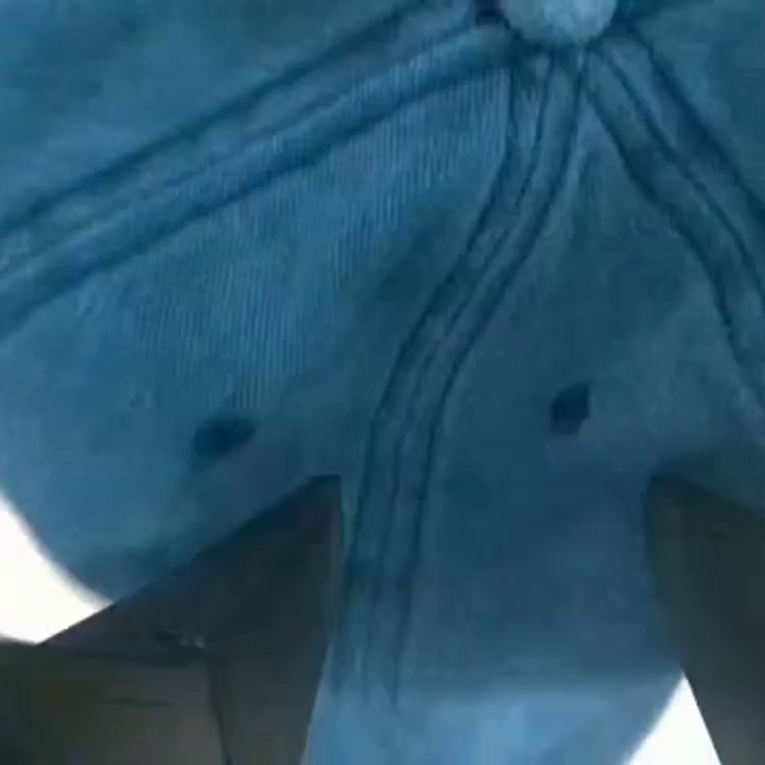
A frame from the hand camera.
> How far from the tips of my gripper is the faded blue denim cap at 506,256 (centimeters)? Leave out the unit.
4
